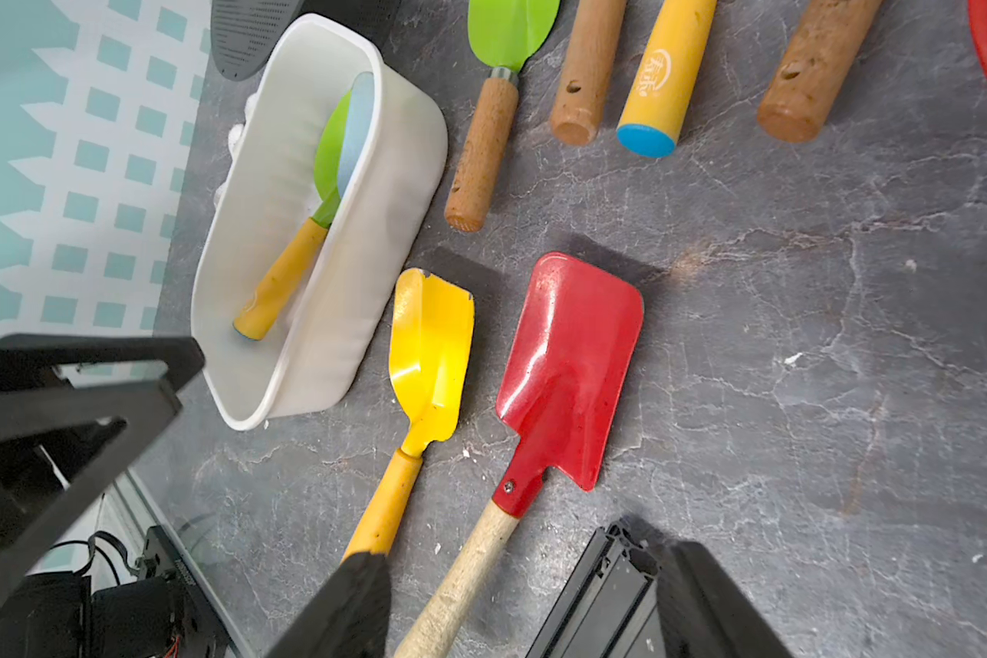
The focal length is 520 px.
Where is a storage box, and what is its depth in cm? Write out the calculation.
Pixel: (392, 195)
Edges: (222, 418), (380, 54)
Span in the image = √((380 - 222)² + (418 - 54)²) = 397 px
Actual span ≈ 24.4 cm
Depth = focal length × actual span / span in the image = 520 × 24.4 / 397 = 32.0 cm
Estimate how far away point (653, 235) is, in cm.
23.9
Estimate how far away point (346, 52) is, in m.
0.348
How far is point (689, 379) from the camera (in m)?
0.220
